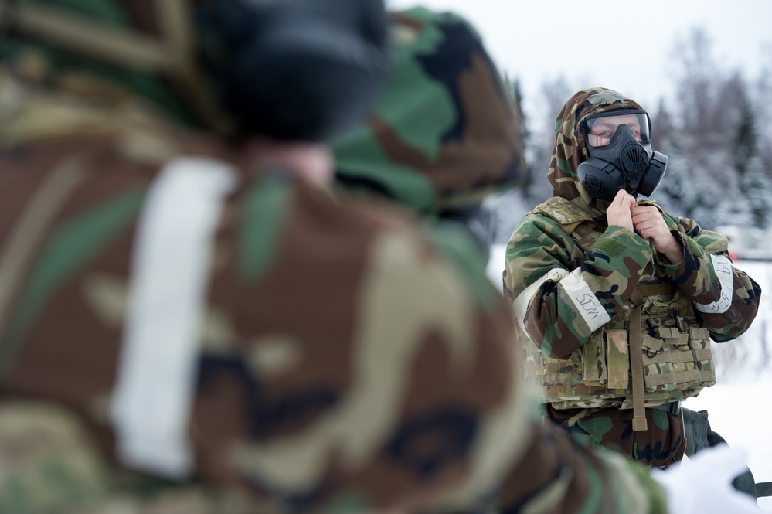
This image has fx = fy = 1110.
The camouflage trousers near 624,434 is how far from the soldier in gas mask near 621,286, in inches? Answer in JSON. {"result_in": 14.8}
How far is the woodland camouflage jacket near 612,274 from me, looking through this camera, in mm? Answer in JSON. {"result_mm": 2543}
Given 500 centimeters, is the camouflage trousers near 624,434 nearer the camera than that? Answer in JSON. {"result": true}
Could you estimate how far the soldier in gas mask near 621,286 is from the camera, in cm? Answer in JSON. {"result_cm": 254.3}
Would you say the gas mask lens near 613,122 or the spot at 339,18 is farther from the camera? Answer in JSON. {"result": "gas mask lens near 613,122"}
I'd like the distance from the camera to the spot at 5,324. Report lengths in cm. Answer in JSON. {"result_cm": 121.8}
